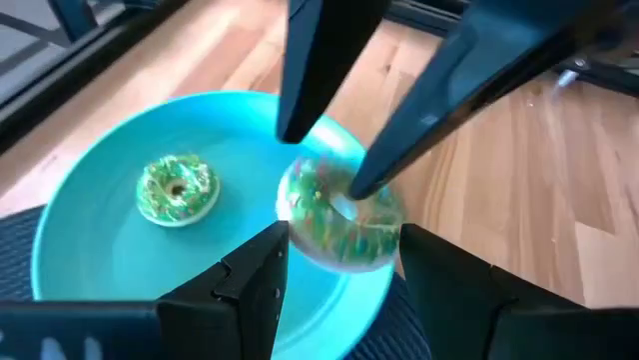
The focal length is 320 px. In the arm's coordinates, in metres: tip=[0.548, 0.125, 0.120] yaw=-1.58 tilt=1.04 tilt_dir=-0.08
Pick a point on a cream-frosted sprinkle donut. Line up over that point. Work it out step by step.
Cream-frosted sprinkle donut: pixel (339, 225)
Where the gripper would land: (351, 240)
Offset right in the image ≈ -0.005 m
Offset up in the image ≈ 0.001 m
Image right, in the arm's axes = (cos(yaw), sin(yaw)) = (cos(-1.58), sin(-1.58)) = (-0.009, -1.000)
Image up, in the arm's axes = (-sin(yaw), cos(yaw)) = (1.000, -0.009)
Move = offset right × image right + offset up × image up = -0.005 × (-0.009, -1.000) + 0.001 × (1.000, -0.009) = (0.001, 0.005) m
Target = tip + move = (0.548, 0.125) + (0.001, 0.005) = (0.549, 0.130) m
Distance to move = √(0.001² + 0.005²) = 0.005 m
Lined up before the move (within 0.02 m)? 0.005 < 0.02, so yes
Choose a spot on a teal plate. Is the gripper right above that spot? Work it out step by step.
Teal plate: pixel (91, 260)
Where the gripper would land: (351, 240)
Offset right in the image ≈ -0.135 m
Offset up in the image ≈ 0.029 m (measured parallel to the ground, though from here the point appears below the landing spot)
Image right, in the arm's axes = (cos(yaw), sin(yaw)) = (cos(-1.58), sin(-1.58)) = (-0.009, -1.000)
Image up, in the arm's axes = (-sin(yaw), cos(yaw)) = (1.000, -0.009)
Move = offset right × image right + offset up × image up = -0.135 × (-0.009, -1.000) + 0.029 × (1.000, -0.009) = (0.030, 0.135) m
Target = tip + move = (0.548, 0.125) + (0.030, 0.135) = (0.578, 0.260) m
Distance to move = √(0.030² + 0.135²) = 0.138 m
Lined up (within 0.02 m)? 0.138 ≥ 0.02, so no
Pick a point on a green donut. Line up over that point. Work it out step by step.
Green donut: pixel (178, 188)
Where the gripper would land: (351, 240)
Offset right in the image ≈ -0.093 m
Offset up in the image ≈ 0.071 m
Image right, in the arm's axes = (cos(yaw), sin(yaw)) = (cos(-1.58), sin(-1.58)) = (-0.009, -1.000)
Image up, in the arm's axes = (-sin(yaw), cos(yaw)) = (1.000, -0.009)
Move = offset right × image right + offset up × image up = -0.093 × (-0.009, -1.000) + 0.071 × (1.000, -0.009) = (0.072, 0.092) m
Target = tip + move = (0.548, 0.125) + (0.072, 0.092) = (0.620, 0.217) m
Distance to move = √(0.072² + 0.092²) = 0.117 m
Lined up before the move (within 0.02 m)? 0.117 ≥ 0.02, so no
